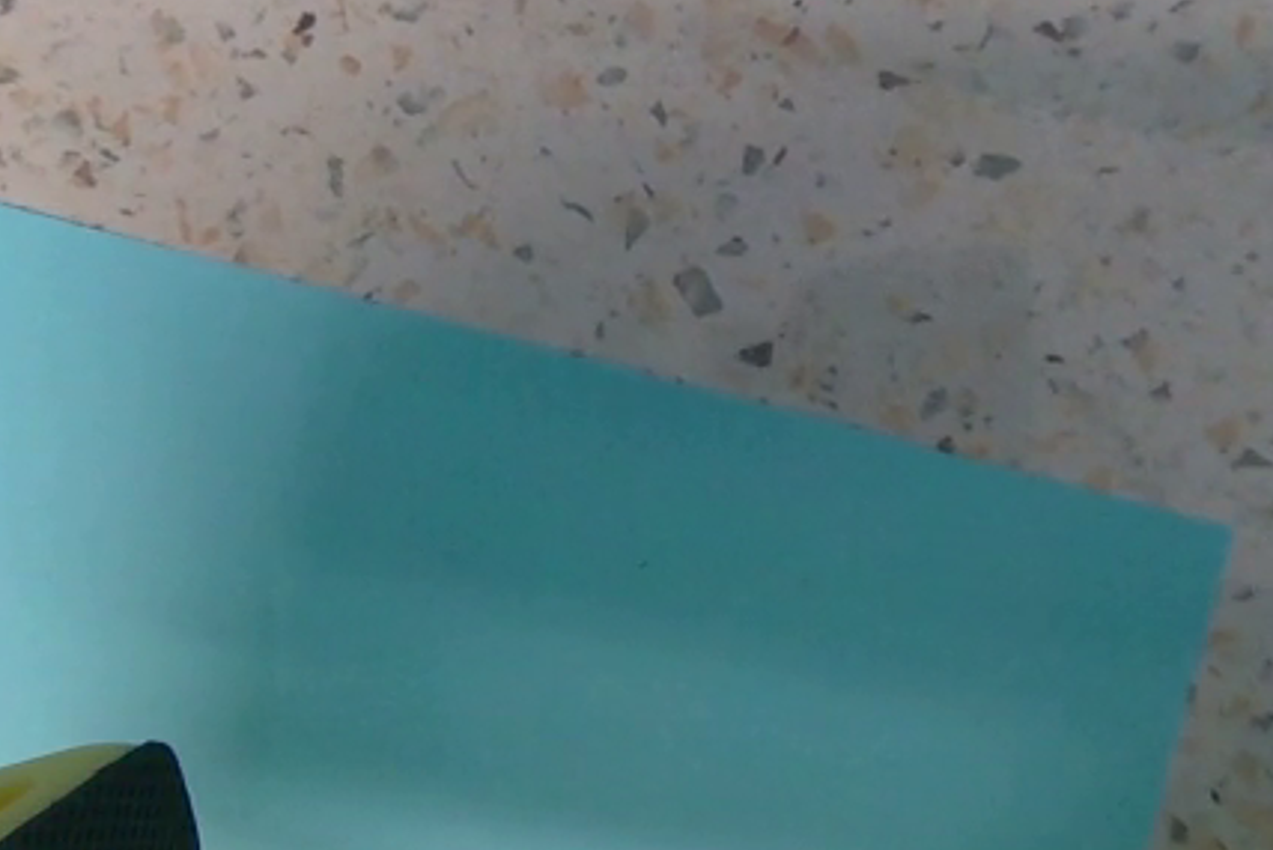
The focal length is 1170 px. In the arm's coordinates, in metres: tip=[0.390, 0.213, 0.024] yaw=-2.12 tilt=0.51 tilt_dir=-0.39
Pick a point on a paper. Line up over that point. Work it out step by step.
Paper: pixel (523, 657)
Spot straight below the gripper: (762, 763)
Gap right in the image ≈ -0.022 m
Gap up in the image ≈ 0.010 m
Image right, in the arm's axes = (cos(yaw), sin(yaw)) = (cos(-2.12), sin(-2.12)) = (-0.522, -0.853)
Image up, in the arm's axes = (-sin(yaw), cos(yaw)) = (0.853, -0.522)
Move = gap right * image right + gap up * image up = -0.022 * (-0.522, -0.853) + 0.010 * (0.853, -0.522) = (0.020, 0.014) m
Goal = tip + move = (0.390, 0.213) + (0.020, 0.014) = (0.410, 0.227) m
Length of the move = sqrt(0.020^2 + 0.014^2) = 0.024 m
Lined up already (within 0.02 m)? 0.024 >= 0.02, so no
